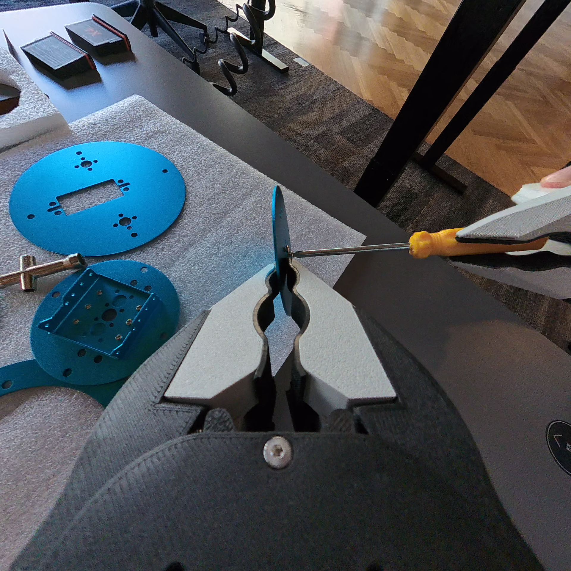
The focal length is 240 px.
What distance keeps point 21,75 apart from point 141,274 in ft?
0.79

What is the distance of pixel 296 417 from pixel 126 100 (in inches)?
12.99

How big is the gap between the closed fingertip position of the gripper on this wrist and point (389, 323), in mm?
100

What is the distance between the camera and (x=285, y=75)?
1672 mm

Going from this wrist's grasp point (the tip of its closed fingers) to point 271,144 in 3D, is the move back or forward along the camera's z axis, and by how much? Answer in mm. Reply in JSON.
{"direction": "forward", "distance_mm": 104}

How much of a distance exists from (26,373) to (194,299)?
95 mm

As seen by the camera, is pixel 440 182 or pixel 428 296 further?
pixel 440 182

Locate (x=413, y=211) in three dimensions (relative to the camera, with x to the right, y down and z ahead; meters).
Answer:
(0.699, -0.403, 1.310)

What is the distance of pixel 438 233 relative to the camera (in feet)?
0.47

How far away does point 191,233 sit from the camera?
191 millimetres

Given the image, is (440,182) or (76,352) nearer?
(76,352)

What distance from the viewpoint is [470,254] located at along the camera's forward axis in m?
0.14

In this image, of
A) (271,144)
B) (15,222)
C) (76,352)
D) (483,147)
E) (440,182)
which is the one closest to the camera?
(76,352)

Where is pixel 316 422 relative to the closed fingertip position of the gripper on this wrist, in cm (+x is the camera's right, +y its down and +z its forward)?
(2.0, 10.0, -0.3)

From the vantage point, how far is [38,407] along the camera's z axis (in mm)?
128

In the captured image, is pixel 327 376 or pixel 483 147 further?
pixel 483 147

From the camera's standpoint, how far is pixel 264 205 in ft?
0.71

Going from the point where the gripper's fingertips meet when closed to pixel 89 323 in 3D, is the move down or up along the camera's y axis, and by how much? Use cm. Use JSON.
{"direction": "down", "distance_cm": 3.7}

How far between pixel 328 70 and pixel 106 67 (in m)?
2.13

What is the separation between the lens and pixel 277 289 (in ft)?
0.43

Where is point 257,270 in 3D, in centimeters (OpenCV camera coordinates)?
(-2.2, -1.2, 18.6)

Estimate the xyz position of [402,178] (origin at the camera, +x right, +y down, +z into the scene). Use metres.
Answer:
(0.693, -0.633, 1.415)

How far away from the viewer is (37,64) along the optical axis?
9.71 inches

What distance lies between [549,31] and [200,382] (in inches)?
218.44

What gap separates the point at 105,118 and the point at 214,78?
172.1 centimetres

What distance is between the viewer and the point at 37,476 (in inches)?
4.56

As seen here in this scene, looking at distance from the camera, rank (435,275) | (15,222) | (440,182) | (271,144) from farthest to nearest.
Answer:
1. (440,182)
2. (271,144)
3. (435,275)
4. (15,222)
